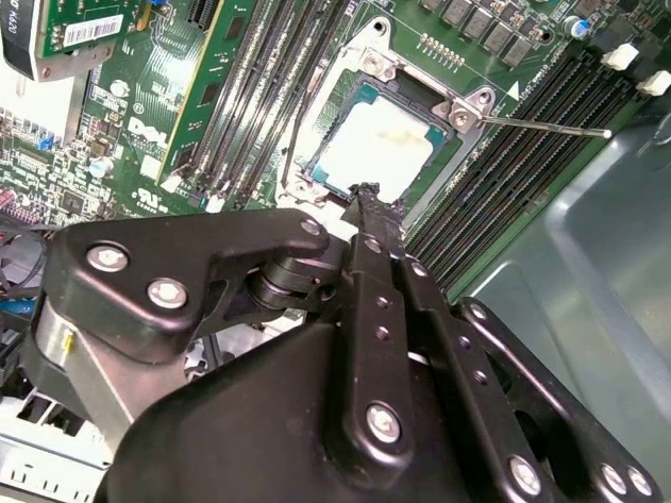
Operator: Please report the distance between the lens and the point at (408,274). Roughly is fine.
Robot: 122 mm.
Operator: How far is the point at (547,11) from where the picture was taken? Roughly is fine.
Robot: 168 mm.
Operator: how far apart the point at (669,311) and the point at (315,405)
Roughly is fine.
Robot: 135 mm.
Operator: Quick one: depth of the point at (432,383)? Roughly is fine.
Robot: 88 mm.
